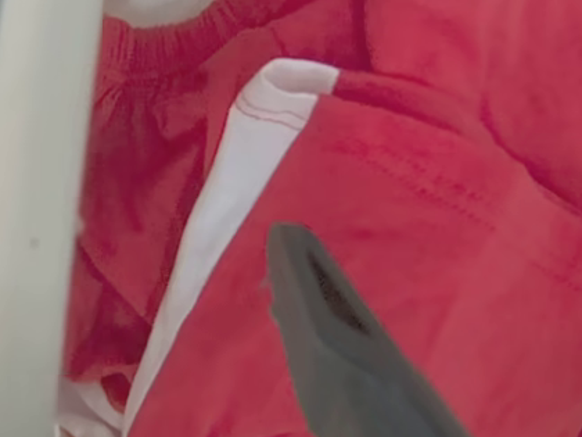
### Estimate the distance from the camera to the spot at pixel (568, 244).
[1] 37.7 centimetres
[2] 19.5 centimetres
[2]

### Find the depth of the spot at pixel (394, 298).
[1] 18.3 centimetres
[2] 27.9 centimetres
[1]

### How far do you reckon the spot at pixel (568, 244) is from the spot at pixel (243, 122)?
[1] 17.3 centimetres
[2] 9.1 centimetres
[2]

